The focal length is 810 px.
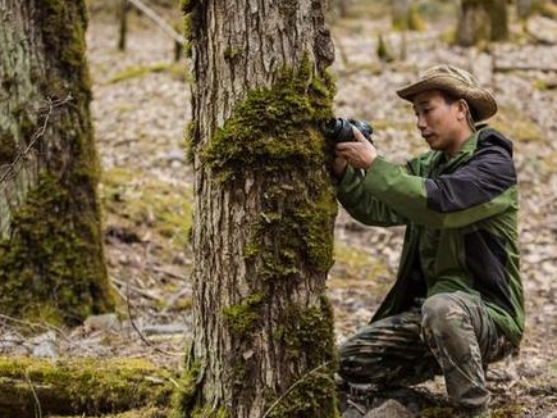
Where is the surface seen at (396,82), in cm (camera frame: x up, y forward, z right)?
(194, 1232, 181)

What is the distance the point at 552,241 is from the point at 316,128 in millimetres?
5417

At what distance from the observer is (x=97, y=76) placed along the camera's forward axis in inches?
554

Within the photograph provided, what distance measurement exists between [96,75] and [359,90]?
489 cm

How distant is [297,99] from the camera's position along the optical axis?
367 centimetres

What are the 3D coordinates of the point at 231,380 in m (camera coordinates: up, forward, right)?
(-0.80, 3.77, -0.22)

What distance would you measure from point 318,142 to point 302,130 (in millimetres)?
104

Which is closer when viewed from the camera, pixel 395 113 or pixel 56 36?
pixel 56 36

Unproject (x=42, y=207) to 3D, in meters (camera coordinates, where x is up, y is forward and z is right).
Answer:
(0.01, 5.65, -1.64)

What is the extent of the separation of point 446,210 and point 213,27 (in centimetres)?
138

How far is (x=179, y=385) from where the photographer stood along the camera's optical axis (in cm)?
399

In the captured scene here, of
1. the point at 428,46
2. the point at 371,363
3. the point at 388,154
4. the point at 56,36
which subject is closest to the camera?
the point at 371,363

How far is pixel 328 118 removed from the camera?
12.6 feet

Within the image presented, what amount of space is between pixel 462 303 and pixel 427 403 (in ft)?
2.59

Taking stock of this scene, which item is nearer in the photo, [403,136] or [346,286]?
[346,286]

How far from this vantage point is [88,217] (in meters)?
5.89

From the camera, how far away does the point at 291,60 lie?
367 cm

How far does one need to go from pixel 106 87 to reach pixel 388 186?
33.1 ft

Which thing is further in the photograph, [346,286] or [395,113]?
[395,113]

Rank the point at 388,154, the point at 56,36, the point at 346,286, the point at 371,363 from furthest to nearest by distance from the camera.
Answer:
the point at 388,154 > the point at 346,286 > the point at 56,36 > the point at 371,363

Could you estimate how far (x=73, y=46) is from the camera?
226 inches

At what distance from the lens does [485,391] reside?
3.89 meters

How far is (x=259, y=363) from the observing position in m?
3.74
